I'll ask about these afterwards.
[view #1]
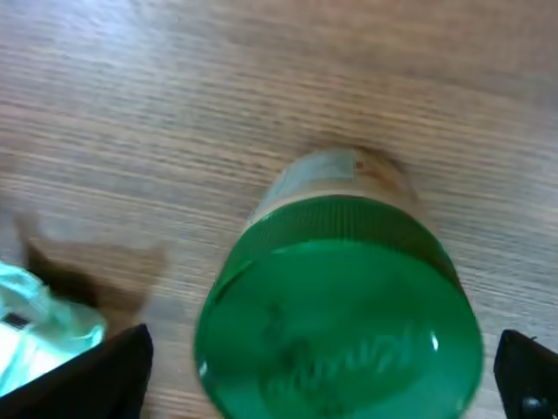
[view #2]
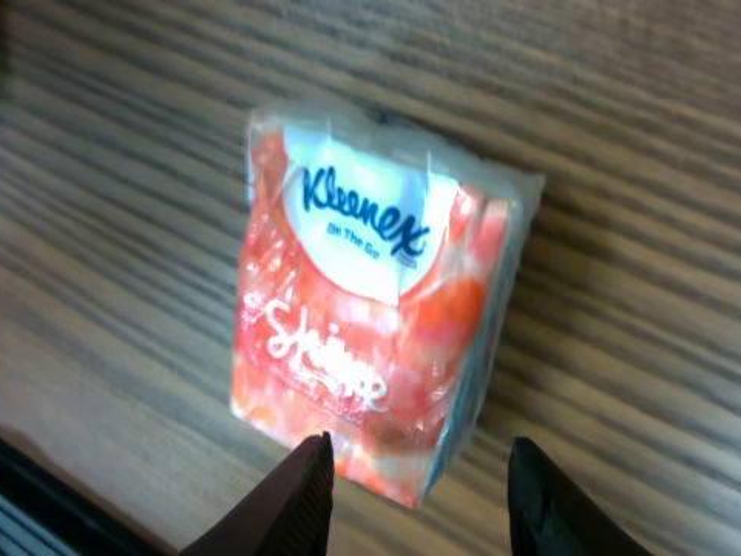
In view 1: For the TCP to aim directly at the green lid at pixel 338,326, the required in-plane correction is zero centimetres to the right and two centimetres up.
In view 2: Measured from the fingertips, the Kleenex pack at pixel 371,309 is three centimetres away.
